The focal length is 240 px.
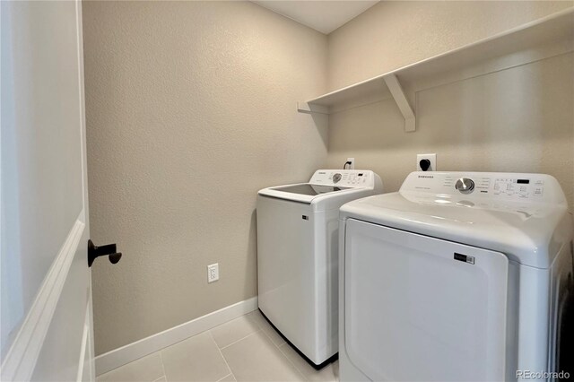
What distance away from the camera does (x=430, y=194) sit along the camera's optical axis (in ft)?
4.42

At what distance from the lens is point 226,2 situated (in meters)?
1.63

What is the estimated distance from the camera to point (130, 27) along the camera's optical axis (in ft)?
4.33

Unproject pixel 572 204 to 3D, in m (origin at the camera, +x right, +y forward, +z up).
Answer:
(1.31, 1.10, -0.06)

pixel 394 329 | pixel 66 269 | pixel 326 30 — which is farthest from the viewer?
pixel 326 30

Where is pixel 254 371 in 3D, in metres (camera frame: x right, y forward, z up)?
(-0.18, 1.34, -1.00)

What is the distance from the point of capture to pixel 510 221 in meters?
0.77

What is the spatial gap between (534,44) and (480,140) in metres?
0.46

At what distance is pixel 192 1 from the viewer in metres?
1.50

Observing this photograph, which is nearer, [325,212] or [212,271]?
[325,212]

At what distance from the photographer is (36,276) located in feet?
0.70

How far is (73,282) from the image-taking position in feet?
1.38

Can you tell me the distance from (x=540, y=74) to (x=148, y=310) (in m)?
2.43

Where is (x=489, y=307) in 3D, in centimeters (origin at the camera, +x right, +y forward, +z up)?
(58, 69, -34)

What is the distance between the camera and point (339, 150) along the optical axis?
2.17m

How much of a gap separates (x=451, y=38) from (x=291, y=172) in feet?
4.41

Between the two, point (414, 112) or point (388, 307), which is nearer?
point (388, 307)

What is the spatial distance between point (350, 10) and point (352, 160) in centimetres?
115

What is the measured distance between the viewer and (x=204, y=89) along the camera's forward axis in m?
1.57

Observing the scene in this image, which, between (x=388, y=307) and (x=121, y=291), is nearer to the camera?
(x=388, y=307)

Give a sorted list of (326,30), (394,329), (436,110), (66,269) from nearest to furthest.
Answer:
(66,269), (394,329), (436,110), (326,30)

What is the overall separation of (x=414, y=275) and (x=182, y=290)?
137 centimetres

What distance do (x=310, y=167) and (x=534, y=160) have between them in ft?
4.59
